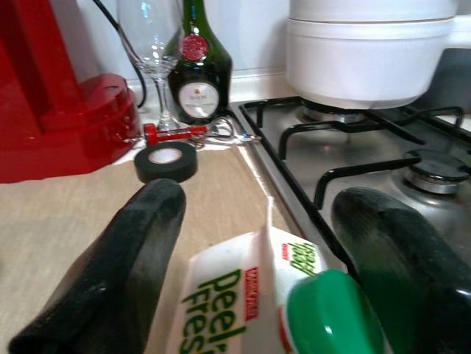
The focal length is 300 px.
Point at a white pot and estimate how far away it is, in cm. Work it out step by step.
Position in the image: (377, 66)
Edge pixels: (287, 65), (437, 61)
Span in pixels = sqrt((437 - 287)**2 + (65 - 61)**2) = 150 px
Real span ~ 16.9 cm
Depth = focal length * real span / span in pixels = 300 * 16.9 / 150 = 33.8 cm
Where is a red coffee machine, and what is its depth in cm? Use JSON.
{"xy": [69, 121], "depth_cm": 31.2}
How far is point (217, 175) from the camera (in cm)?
31.9
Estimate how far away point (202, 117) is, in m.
0.422
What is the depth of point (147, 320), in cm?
6.9
